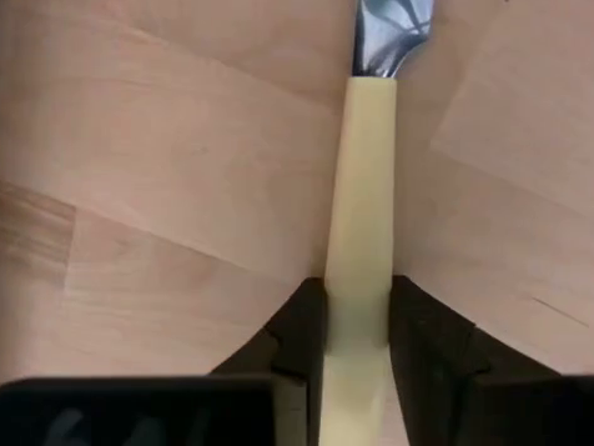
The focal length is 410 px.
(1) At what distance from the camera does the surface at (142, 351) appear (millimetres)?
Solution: 111 mm, roughly.
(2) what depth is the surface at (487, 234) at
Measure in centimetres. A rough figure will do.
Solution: About 9 cm.
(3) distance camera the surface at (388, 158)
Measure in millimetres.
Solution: Somewhere near 84 mm.
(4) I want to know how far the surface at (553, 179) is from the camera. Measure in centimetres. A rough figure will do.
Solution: I'd estimate 9 cm.
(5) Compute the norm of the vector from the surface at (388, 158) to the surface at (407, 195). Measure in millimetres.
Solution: Roughly 10 mm in a straight line.
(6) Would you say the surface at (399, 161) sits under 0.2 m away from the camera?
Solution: yes
